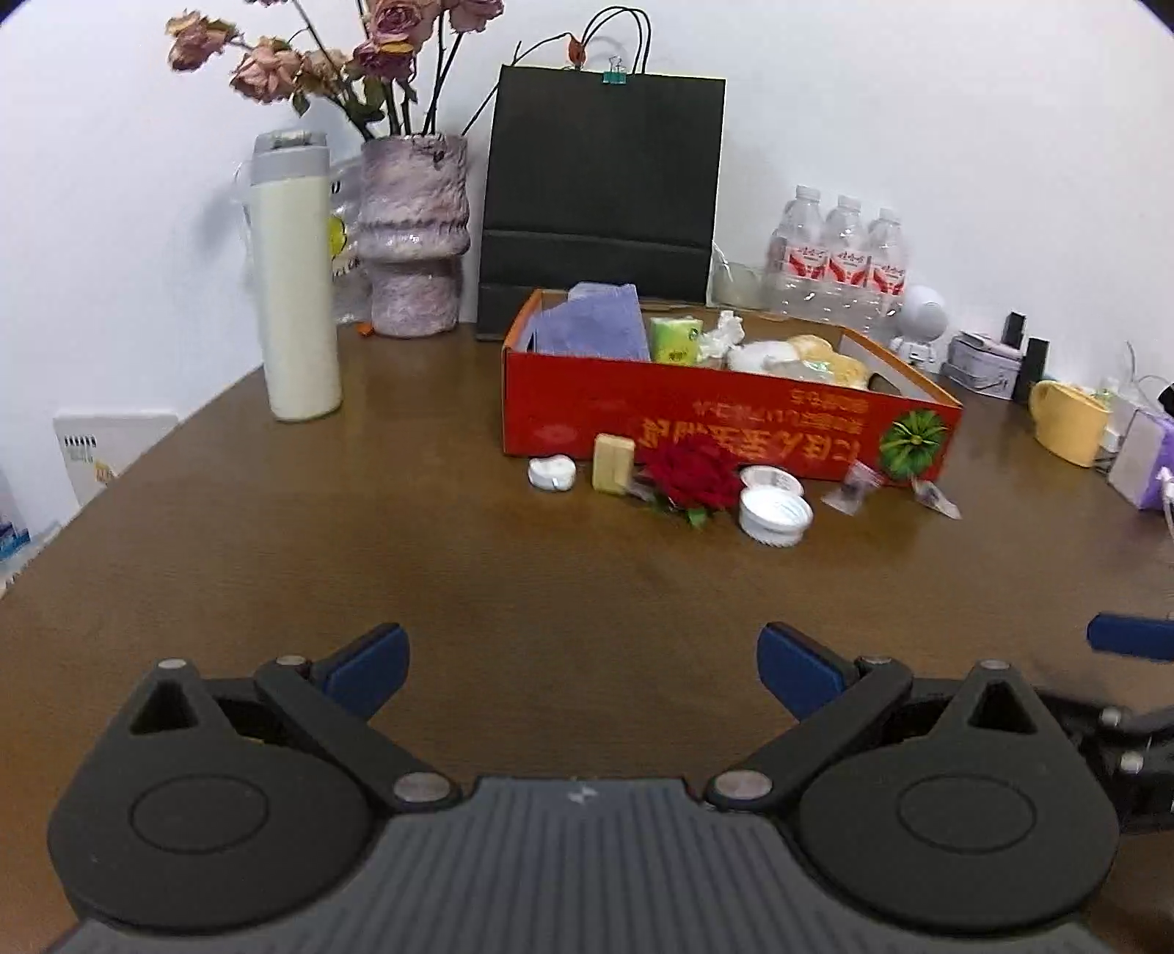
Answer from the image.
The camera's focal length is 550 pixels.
Can you tell how far the vase at <413, 213> is from the camera (mm)? No need to be exact. 508 mm
The red rose at <695, 472> width (mm)? No need to be exact. 50 mm
Ranking the cap at <299, 153> and the lilac cloth pouch at <596, 326> by distance from the camera, which comes out farther? The lilac cloth pouch
What distance is the red rose at <695, 472> from the camera at (mm)? No need to be exact. 296 mm
